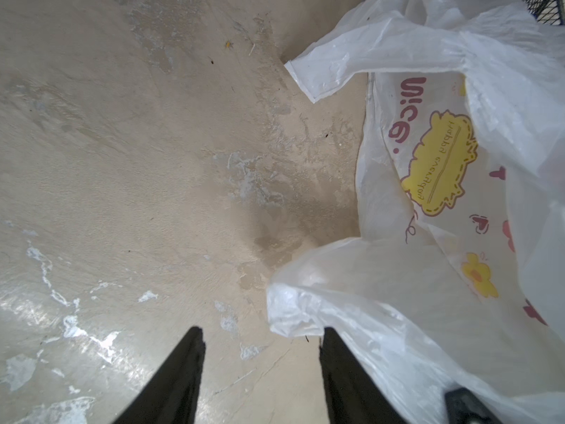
Q1. Determine the distance from point column 149, row 318 to point column 323, row 241. Answer in centimetres. Leave out the unit.
A1. 17.6

Q2. At what distance from the camera does point column 149, row 318 appear (centimetres)? Leave out the unit.
A2. 17.9

Q3. I want to know how far point column 323, row 241 is from the camera. Answer in centimetres. Leave out the unit.
A3. 26.3

Q4. depth of point column 106, row 83
Answer in centimetres. Leave out the unit.
A4. 15.5

Q5. Tell me the distance from the viewpoint to point column 302, row 244. Answer in centimetres. Leave out the unit.
A5. 24.8

